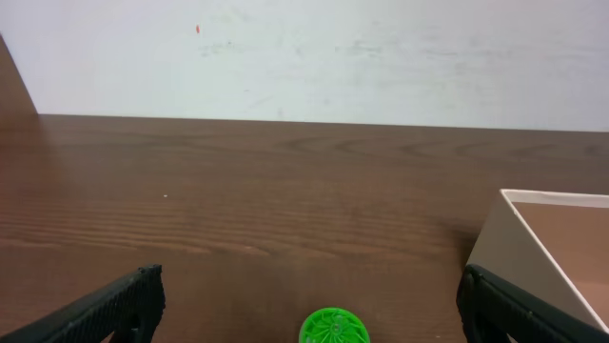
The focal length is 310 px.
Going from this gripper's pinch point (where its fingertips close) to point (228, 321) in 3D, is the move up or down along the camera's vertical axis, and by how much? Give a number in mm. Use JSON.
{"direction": "down", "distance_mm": 92}

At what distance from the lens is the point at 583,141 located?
0.581m

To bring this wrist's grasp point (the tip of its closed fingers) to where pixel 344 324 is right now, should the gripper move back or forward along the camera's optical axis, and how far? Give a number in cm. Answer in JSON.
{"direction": "forward", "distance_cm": 13.6}

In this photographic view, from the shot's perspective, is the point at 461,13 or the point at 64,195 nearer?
the point at 64,195

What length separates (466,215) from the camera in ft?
1.265

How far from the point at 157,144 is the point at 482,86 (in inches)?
23.17

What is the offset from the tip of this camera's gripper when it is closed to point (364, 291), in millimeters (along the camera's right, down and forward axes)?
(55, 77, 193)

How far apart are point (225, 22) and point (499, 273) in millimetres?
511

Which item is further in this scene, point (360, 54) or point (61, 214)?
point (360, 54)

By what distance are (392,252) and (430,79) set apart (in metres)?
0.366

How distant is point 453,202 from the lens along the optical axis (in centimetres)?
40.7

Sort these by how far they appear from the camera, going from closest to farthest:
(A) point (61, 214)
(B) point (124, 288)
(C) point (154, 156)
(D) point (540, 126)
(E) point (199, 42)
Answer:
(B) point (124, 288), (A) point (61, 214), (C) point (154, 156), (E) point (199, 42), (D) point (540, 126)

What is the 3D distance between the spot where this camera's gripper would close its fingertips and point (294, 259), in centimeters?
22.9

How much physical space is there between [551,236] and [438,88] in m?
0.364

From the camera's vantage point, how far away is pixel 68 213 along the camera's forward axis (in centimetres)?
36.5

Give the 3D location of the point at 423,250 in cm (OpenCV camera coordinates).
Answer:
(12.7, 8.5, 33.5)

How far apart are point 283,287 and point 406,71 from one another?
437mm

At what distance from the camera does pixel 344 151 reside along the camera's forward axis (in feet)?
1.685

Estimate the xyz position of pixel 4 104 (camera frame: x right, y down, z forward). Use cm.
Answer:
(-54.0, -12.1, 54.6)

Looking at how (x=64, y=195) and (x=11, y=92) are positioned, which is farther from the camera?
(x=11, y=92)

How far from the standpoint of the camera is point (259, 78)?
558mm

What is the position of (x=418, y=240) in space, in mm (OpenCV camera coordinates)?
(125, 77, 346)

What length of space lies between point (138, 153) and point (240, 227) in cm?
25.1

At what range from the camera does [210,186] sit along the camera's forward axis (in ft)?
1.385

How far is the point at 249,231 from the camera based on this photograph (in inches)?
13.80

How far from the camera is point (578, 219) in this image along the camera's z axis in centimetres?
26.0

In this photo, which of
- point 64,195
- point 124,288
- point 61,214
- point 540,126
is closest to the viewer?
point 124,288
